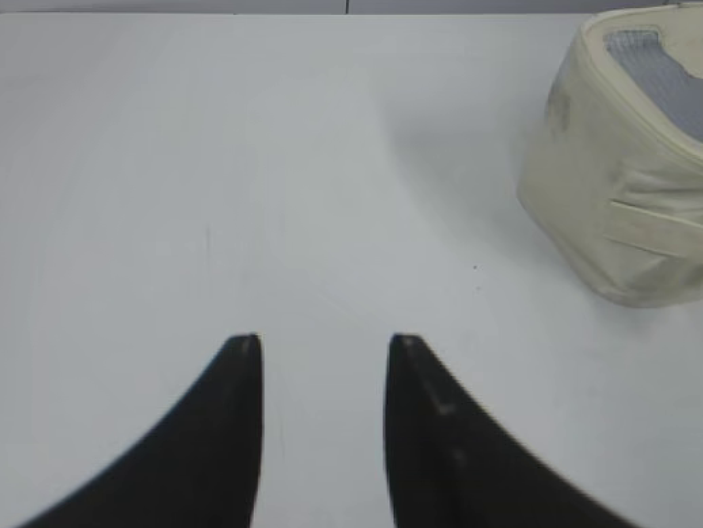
**Lateral offset, tool tip to the bag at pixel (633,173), in cm?**
From here, 16.7 centimeters right.

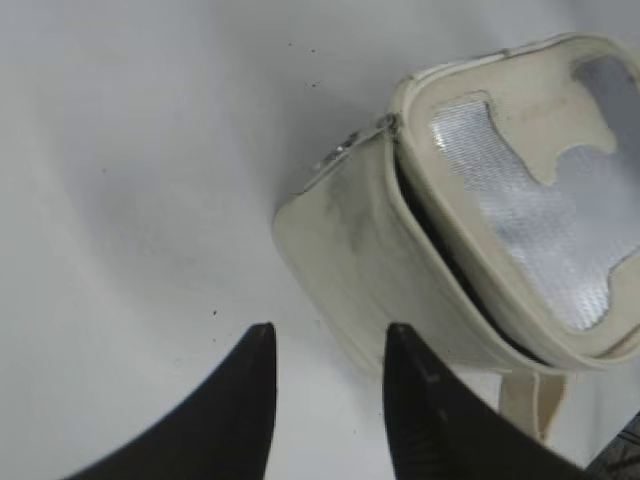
**Lateral offset, tool tip to the bag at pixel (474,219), in cm?**
From here, 5.7 centimeters right.

